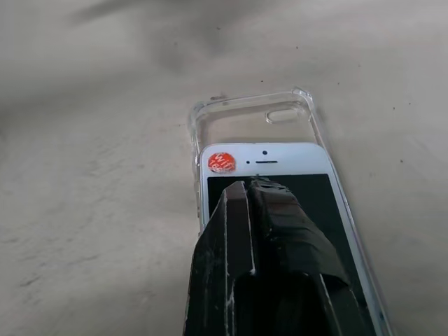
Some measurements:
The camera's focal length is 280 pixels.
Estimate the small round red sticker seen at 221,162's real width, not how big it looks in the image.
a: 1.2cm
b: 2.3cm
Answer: a
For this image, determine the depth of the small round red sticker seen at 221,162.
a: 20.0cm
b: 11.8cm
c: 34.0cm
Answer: b
